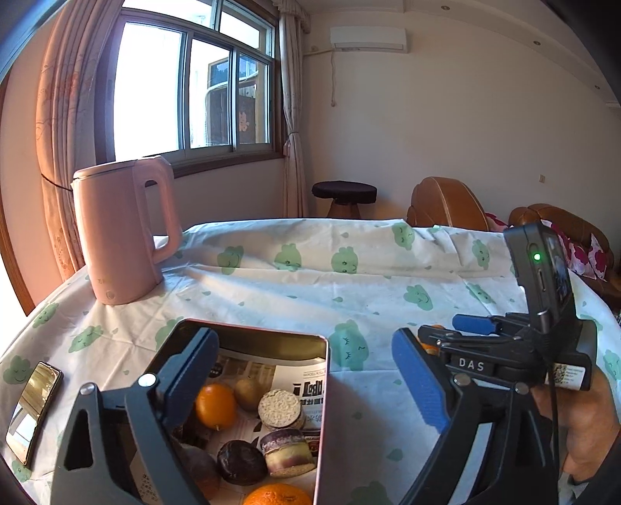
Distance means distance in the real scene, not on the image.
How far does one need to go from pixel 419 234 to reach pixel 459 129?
2.295 meters

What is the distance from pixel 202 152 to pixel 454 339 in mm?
1620

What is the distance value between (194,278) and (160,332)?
0.406ft

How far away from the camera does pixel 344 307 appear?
0.302m

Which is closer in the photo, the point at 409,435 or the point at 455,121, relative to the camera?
the point at 409,435

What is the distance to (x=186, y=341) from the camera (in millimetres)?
218

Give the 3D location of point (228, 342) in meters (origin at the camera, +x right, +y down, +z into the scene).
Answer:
(-0.077, 0.078, 0.224)

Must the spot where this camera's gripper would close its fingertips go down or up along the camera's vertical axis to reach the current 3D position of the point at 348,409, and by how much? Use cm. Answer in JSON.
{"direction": "down", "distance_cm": 9.0}

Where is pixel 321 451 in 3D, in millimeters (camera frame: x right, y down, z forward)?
(10, 110, 109)

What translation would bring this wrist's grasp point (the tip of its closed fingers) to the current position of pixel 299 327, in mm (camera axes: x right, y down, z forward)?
(-5, 38, 142)

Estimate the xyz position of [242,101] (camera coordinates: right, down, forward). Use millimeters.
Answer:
(-509, -1375, 1589)

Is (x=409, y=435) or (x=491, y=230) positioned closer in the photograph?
(x=409, y=435)

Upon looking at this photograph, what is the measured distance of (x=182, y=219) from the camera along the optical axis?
1.234 metres

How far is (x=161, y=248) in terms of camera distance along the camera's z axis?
334 millimetres

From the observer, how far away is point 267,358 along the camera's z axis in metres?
0.228

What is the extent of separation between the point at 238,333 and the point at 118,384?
15.4 cm

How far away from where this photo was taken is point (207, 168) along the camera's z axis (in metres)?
1.314

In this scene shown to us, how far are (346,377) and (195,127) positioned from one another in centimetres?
162.4

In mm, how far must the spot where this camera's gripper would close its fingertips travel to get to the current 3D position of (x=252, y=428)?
111

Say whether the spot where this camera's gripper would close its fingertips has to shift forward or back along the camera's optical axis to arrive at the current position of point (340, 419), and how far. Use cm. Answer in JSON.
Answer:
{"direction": "forward", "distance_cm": 3.8}

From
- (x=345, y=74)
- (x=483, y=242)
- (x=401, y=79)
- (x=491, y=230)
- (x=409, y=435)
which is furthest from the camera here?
(x=345, y=74)

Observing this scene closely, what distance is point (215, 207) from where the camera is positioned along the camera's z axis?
148.6cm

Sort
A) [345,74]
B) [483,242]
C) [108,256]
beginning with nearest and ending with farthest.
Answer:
[108,256], [483,242], [345,74]

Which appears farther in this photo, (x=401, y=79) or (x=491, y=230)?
(x=401, y=79)

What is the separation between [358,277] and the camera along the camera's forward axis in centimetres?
36.0

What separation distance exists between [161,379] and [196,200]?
56.80 inches

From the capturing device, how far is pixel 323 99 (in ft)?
6.787
